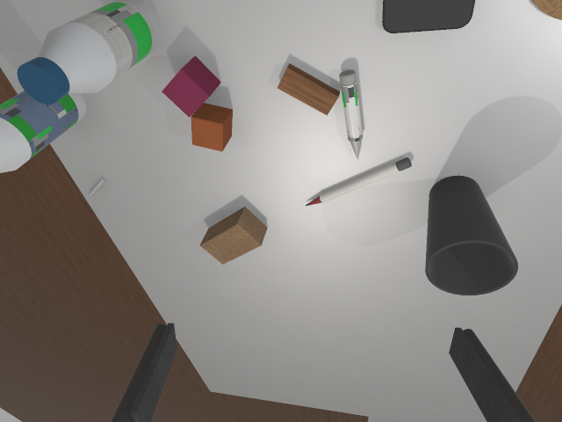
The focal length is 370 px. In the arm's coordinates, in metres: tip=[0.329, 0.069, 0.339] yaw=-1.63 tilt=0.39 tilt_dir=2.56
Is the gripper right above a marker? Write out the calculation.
Marker: at (351, 109)
Where the gripper would land: (363, 28)
Error right in the image ≈ 0.000 m
Error up in the image ≈ -0.070 m
Image right, in the arm's axes = (cos(yaw), sin(yaw)) = (cos(-1.63), sin(-1.63)) = (-0.059, -0.998)
Image up, in the arm's axes = (-sin(yaw), cos(yaw)) = (0.998, -0.059)
Move = error right × image right + error up × image up = 0.000 × (-0.059, -0.998) + (-0.070) × (0.998, -0.059) = (-0.070, 0.004) m
New position = tip + move = (0.329, 0.069) + (-0.070, 0.004) = (0.259, 0.073) m
Distance to move = √((-0.070)² + 0.004²) = 0.070 m
Lined up (within 0.02 m)? 0.070 ≥ 0.02, so no
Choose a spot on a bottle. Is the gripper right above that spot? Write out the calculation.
Bottle: at (91, 51)
Where the gripper would land: (363, 28)
Error right in the image ≈ -0.199 m
Error up in the image ≈ -0.003 m
Image right, in the arm's axes = (cos(yaw), sin(yaw)) = (cos(-1.63), sin(-1.63)) = (-0.059, -0.998)
Image up, in the arm's axes = (-sin(yaw), cos(yaw)) = (0.998, -0.059)
Move = error right × image right + error up × image up = -0.199 × (-0.059, -0.998) + (-0.003) × (0.998, -0.059) = (0.009, 0.199) m
New position = tip + move = (0.329, 0.069) + (0.009, 0.199) = (0.338, 0.268) m
Distance to move = √(0.009² + 0.199²) = 0.199 m
Lined up (within 0.02 m)? 0.199 ≥ 0.02, so no
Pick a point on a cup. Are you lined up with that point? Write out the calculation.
Cup: at (465, 224)
Where the gripper would land: (363, 28)
Error right in the image ≈ 0.117 m
Error up in the image ≈ -0.133 m
Image right, in the arm's axes = (cos(yaw), sin(yaw)) = (cos(-1.63), sin(-1.63)) = (-0.059, -0.998)
Image up, in the arm's axes = (-sin(yaw), cos(yaw)) = (0.998, -0.059)
Move = error right × image right + error up × image up = 0.117 × (-0.059, -0.998) + (-0.133) × (0.998, -0.059) = (-0.140, -0.109) m
New position = tip + move = (0.329, 0.069) + (-0.140, -0.109) = (0.189, -0.040) m
Distance to move = √((-0.140)² + (-0.109)²) = 0.177 m
Lined up (within 0.02 m)? 0.177 ≥ 0.02, so no
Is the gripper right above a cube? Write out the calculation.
Cube: at (191, 86)
Where the gripper would land: (363, 28)
Error right in the image ≈ -0.155 m
Error up in the image ≈ -0.054 m
Image right, in the arm's axes = (cos(yaw), sin(yaw)) = (cos(-1.63), sin(-1.63)) = (-0.059, -0.998)
Image up, in the arm's axes = (-sin(yaw), cos(yaw)) = (0.998, -0.059)
Move = error right × image right + error up × image up = -0.155 × (-0.059, -0.998) + (-0.054) × (0.998, -0.059) = (-0.045, 0.158) m
New position = tip + move = (0.329, 0.069) + (-0.045, 0.158) = (0.284, 0.227) m
Distance to move = √((-0.045)² + 0.158²) = 0.164 m
Lined up (within 0.02 m)? 0.164 ≥ 0.02, so no
